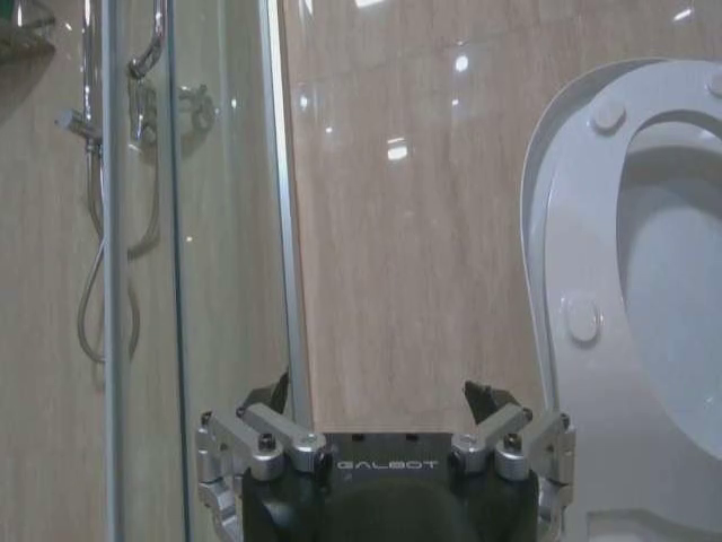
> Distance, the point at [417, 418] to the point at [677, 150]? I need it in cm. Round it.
55 centimetres.
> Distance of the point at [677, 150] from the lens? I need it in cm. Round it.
49 centimetres.
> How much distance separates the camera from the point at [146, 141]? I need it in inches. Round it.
18 inches.
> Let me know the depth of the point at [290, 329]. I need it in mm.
778 millimetres.
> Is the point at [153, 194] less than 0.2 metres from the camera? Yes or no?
No.
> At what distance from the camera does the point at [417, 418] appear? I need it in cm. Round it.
77 centimetres.
